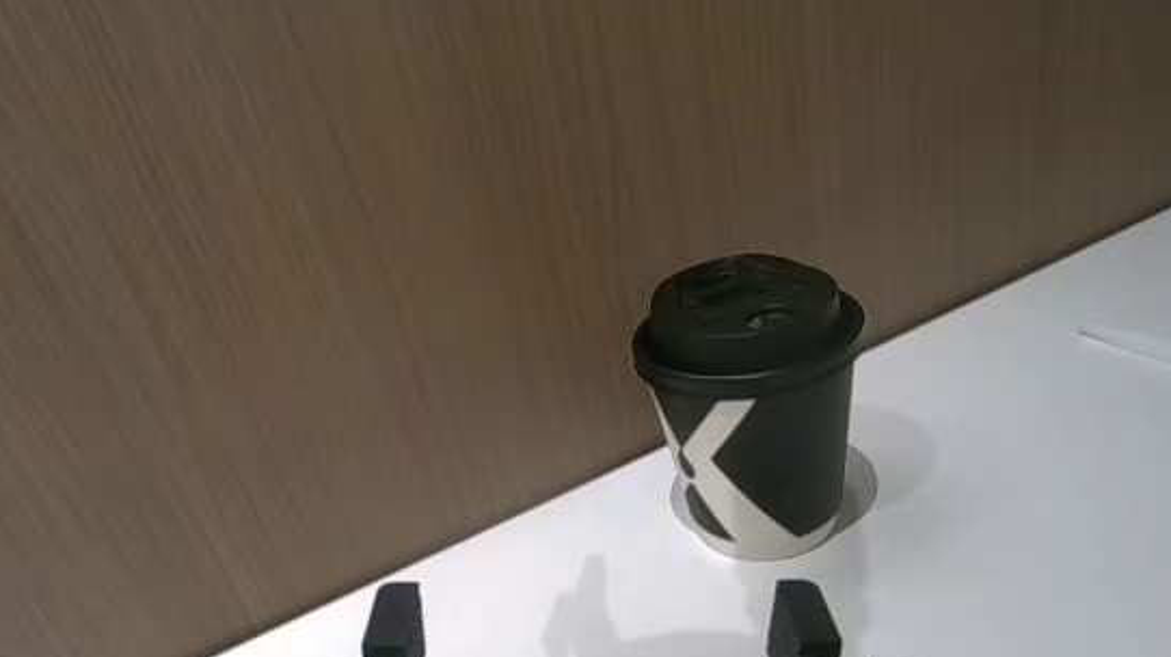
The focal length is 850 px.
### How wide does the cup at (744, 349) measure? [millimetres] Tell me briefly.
74 mm or so.

